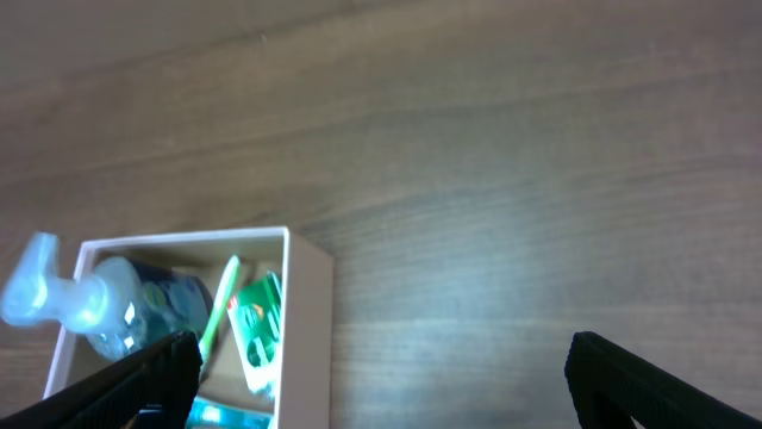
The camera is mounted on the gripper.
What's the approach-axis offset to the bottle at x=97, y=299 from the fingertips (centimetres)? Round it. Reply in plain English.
Roughly 14 cm.

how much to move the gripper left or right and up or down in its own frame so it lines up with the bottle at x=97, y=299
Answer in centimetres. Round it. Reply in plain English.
The gripper should go 20 cm left and 10 cm down.

